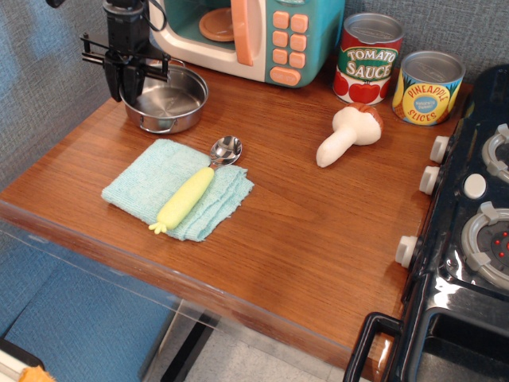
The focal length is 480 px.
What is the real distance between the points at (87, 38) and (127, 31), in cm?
5.7
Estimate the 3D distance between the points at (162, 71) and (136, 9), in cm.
6.8
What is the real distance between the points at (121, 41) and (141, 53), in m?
0.02
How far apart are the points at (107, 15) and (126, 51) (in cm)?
4.0
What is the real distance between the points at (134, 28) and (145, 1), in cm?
3.7
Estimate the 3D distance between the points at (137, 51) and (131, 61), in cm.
2.2
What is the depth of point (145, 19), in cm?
52.4
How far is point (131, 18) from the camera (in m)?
0.49
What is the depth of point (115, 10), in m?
0.48
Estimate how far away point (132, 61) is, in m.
0.54
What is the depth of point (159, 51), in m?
0.53
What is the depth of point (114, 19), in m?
0.49
